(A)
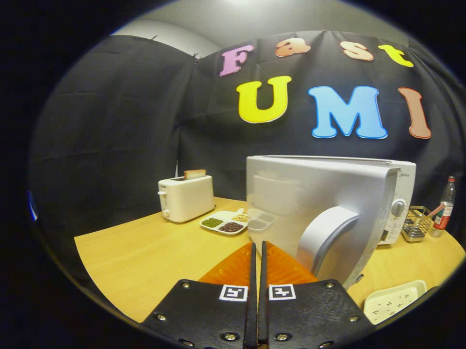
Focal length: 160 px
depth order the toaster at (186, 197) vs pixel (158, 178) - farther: pixel (158, 178)
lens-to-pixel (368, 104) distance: 0.424 m
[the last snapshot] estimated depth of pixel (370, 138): 0.445 m
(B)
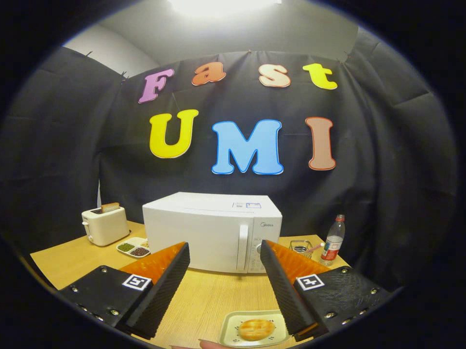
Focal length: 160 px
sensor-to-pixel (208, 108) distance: 0.773 m
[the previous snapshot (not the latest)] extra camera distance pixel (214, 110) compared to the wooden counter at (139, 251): 0.557 m
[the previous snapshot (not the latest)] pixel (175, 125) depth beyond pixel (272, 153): 0.297 m
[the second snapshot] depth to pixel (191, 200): 0.526 m
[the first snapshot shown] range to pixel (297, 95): 0.617 m
